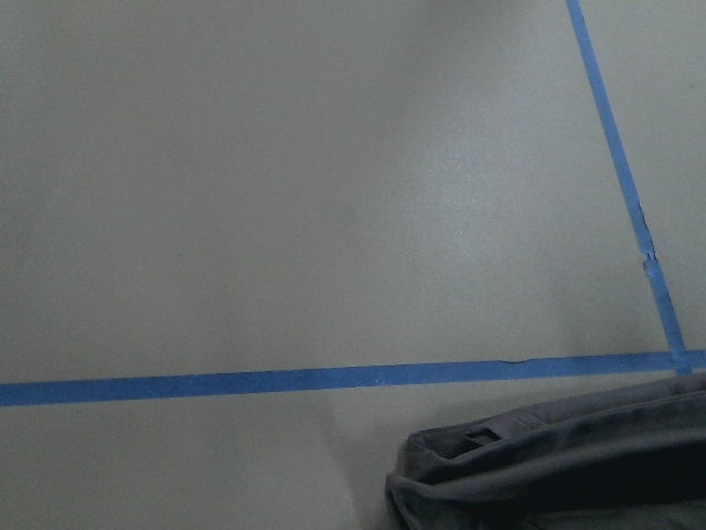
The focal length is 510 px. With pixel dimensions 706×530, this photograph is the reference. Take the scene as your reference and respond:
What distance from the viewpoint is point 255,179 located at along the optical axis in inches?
11.18

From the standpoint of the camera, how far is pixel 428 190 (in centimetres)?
29.6

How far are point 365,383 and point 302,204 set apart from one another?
102 mm

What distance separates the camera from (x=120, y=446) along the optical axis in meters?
0.227

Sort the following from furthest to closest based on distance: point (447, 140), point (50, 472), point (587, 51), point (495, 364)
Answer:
point (587, 51)
point (447, 140)
point (495, 364)
point (50, 472)

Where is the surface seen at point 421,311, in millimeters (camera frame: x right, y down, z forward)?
(36, 23, 268)

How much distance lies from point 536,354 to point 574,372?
0.021m

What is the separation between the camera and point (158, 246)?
0.861 feet

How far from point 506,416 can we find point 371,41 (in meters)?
0.241

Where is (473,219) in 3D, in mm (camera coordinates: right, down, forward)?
(68, -28, 293)

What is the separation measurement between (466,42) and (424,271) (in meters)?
0.168

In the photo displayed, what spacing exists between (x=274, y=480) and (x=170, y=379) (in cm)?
6.7

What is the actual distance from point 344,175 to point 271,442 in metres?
0.148

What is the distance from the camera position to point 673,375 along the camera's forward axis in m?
0.274

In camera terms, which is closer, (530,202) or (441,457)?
(441,457)

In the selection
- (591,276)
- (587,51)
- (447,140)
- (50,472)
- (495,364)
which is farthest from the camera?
(587,51)

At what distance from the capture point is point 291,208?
280 mm

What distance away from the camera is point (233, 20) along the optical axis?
32.1cm

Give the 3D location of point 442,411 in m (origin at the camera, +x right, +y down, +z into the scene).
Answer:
(0.044, 0.070, 0.251)

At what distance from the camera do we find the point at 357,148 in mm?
300

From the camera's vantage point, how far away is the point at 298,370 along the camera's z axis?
249 mm

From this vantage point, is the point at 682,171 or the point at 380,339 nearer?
the point at 380,339

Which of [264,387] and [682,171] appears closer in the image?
[264,387]
